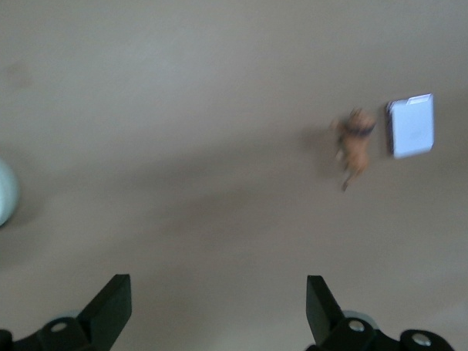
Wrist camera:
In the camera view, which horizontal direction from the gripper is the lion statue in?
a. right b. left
a
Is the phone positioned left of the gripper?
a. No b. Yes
a
